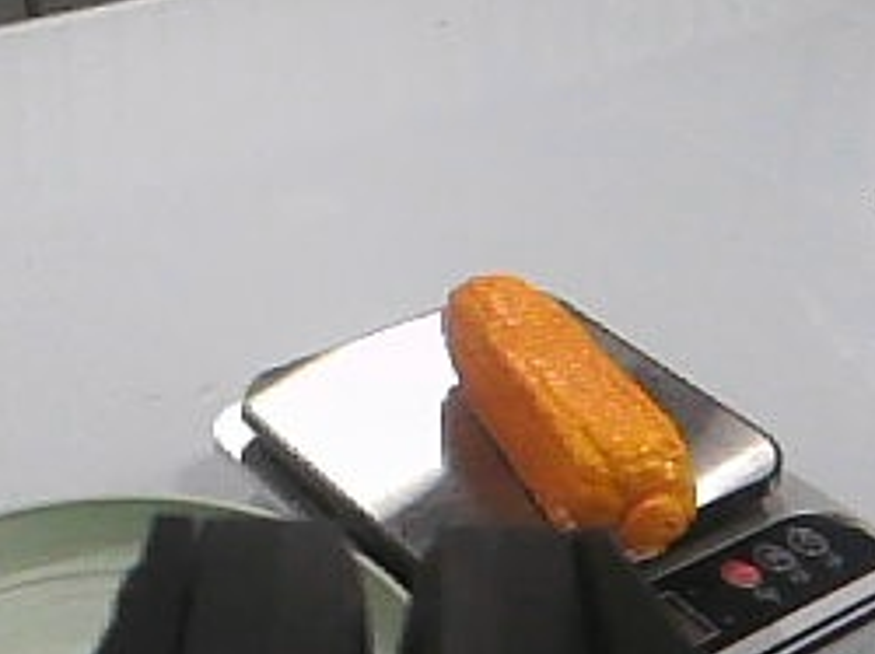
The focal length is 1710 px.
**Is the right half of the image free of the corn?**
No

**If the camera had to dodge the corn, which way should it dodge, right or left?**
Left

